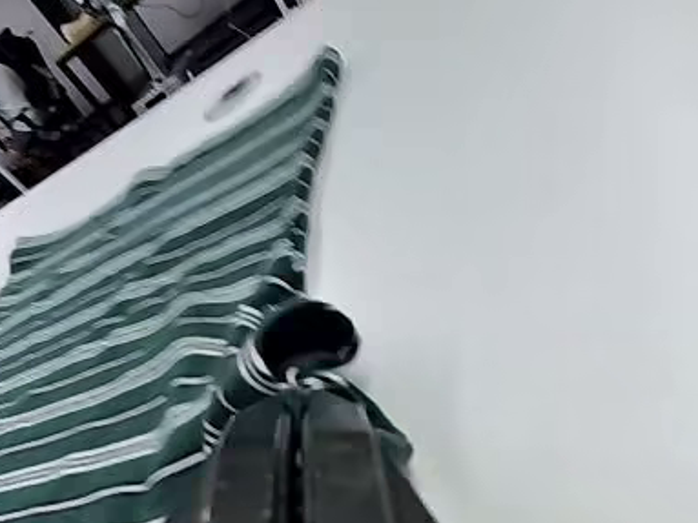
Question: depth of the point at (257,396)
Round it. Tell me briefly.
Answer: Looks like 12 cm.

Question: What's the depth of the point at (163,458) in this frame? Round it. Tell me briefly.
Answer: About 18 cm from the camera.

Question: Looking at this photo, is the point at (113,354) or the point at (144,403) farther from where the picture was taken? Tell me briefly.
Answer: It would be the point at (113,354).

